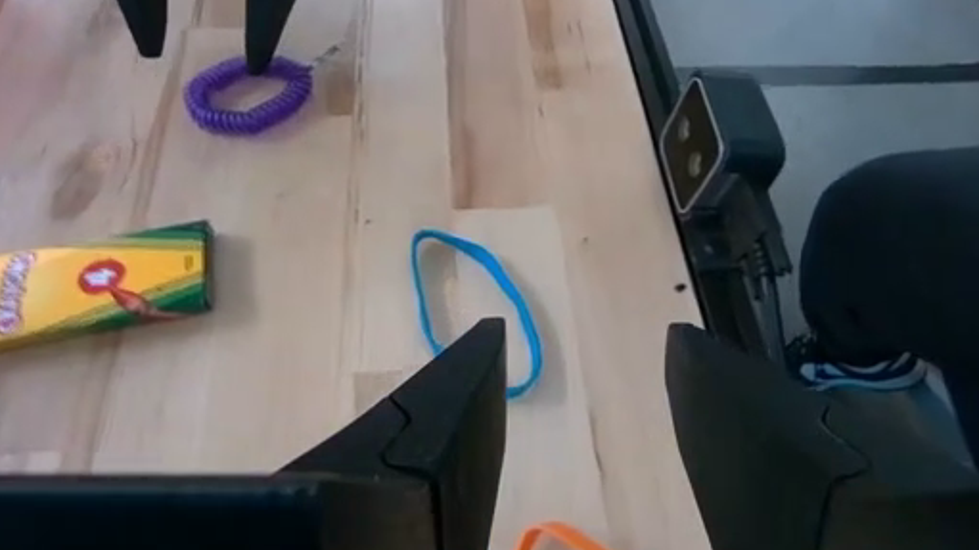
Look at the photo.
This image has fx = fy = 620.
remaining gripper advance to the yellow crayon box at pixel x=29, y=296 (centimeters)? 10.1 cm
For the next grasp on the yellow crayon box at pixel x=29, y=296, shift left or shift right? left
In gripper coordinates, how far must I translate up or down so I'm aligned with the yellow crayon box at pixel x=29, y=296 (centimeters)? down: 3.4 cm
